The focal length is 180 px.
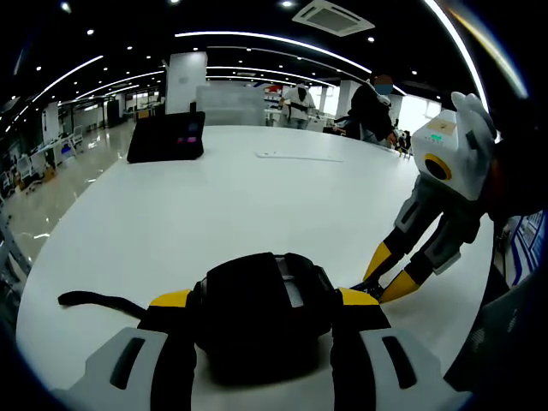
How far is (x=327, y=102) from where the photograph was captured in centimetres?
539.7

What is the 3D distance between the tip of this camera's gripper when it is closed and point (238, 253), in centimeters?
9.6

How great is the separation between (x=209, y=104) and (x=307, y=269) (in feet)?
3.830

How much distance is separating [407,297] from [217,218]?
0.279 meters

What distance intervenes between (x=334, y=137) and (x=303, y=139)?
41.6 centimetres

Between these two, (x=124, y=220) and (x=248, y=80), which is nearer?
(x=124, y=220)

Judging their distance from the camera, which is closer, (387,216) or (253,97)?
(387,216)

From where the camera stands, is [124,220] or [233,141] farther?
[233,141]

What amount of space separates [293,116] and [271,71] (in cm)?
402.4

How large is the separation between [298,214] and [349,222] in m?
0.089

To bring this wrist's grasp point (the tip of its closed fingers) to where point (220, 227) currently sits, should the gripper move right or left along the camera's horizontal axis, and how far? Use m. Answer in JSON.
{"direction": "left", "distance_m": 0.070}

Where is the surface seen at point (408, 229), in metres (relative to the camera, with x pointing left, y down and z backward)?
(-0.138, 0.021, -0.140)

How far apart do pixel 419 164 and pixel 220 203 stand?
0.897ft

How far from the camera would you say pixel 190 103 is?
3.880 metres

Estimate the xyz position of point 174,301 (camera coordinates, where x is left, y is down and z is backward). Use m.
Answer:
(0.053, 0.052, -0.081)

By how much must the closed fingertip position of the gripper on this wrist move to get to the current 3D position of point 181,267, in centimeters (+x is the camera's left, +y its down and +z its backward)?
(10.0, 0.5, -5.7)

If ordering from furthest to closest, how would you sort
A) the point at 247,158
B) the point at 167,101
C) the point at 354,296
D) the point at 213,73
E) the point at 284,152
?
the point at 213,73, the point at 167,101, the point at 284,152, the point at 247,158, the point at 354,296

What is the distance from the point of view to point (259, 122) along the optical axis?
110.9cm

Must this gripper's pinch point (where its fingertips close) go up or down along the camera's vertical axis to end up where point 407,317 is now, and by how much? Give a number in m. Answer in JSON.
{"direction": "down", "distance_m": 0.066}

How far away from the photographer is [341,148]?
78.7 centimetres

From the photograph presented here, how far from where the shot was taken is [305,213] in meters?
0.287

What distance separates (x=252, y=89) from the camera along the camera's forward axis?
1015 mm

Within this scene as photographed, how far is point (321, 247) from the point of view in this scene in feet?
0.737

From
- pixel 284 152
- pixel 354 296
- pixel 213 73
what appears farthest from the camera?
pixel 213 73

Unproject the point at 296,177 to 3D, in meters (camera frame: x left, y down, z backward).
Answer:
(-0.061, -0.070, -0.406)

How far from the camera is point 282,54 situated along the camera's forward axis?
388.1 cm

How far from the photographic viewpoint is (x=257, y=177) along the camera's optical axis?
38.1 centimetres
